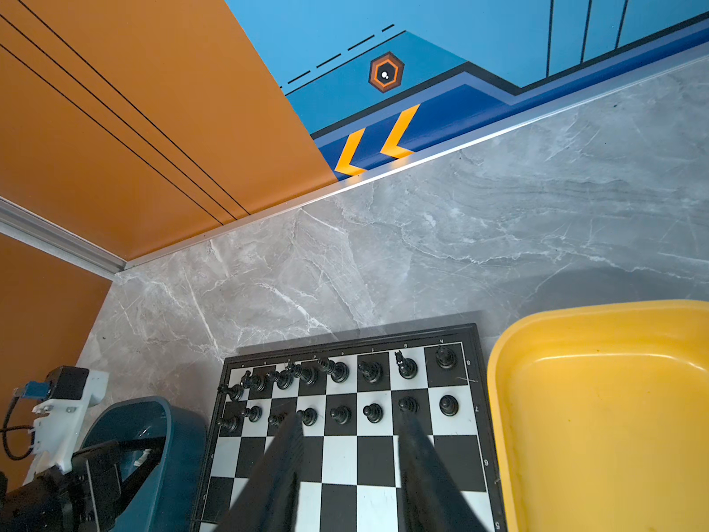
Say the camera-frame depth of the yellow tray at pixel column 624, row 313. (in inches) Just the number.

8.1

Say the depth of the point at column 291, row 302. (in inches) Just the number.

16.6

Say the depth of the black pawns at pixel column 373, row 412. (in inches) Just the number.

10.7

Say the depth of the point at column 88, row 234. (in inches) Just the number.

25.5

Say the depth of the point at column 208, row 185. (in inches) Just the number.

21.1

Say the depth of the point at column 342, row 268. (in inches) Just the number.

16.1

